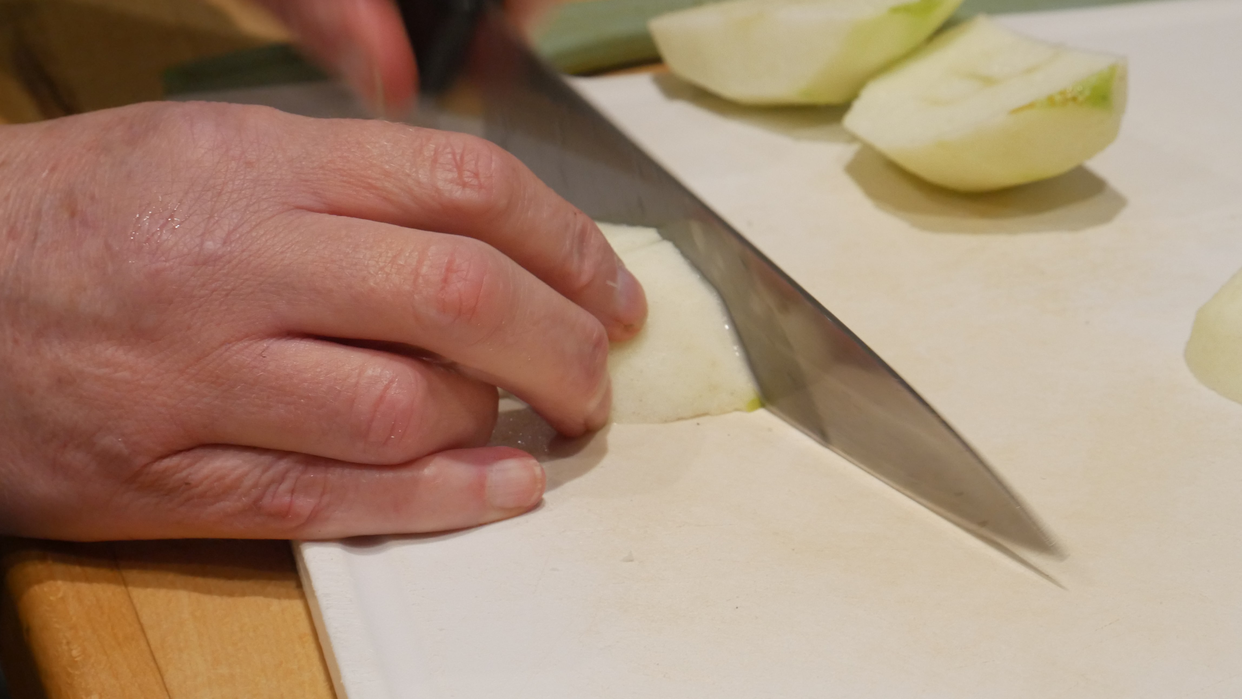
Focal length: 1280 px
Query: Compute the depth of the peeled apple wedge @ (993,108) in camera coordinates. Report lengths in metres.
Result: 0.284 metres.
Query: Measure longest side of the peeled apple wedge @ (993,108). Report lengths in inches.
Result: 2.5 inches.
